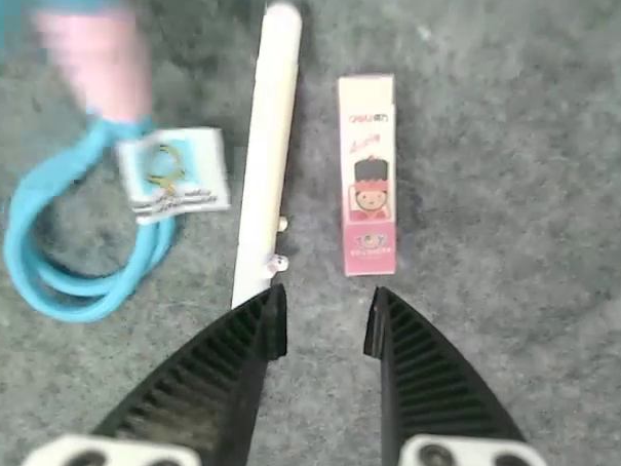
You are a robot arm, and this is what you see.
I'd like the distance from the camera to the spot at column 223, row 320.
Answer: 11.3 cm
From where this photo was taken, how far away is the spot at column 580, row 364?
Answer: 16.7 cm
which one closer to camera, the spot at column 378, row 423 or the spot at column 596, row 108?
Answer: The spot at column 596, row 108
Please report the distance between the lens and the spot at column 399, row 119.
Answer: 14.4 cm
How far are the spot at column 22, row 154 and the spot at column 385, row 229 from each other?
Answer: 11.7 cm
